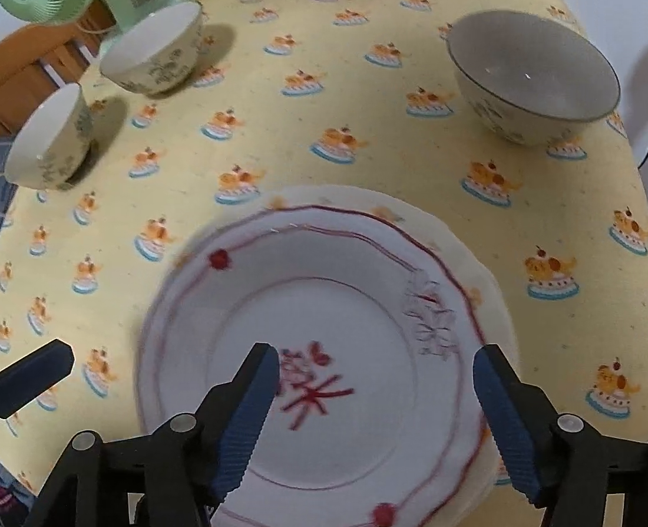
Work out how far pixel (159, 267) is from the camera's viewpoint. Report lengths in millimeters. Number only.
260
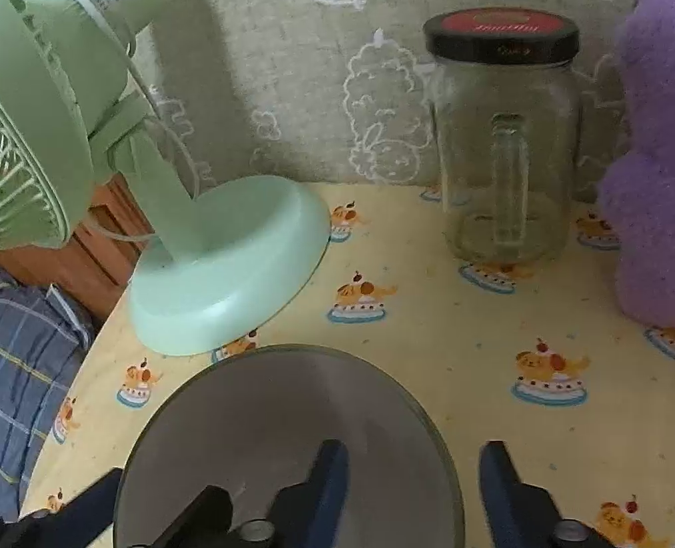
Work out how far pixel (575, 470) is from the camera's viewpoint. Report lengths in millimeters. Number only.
141
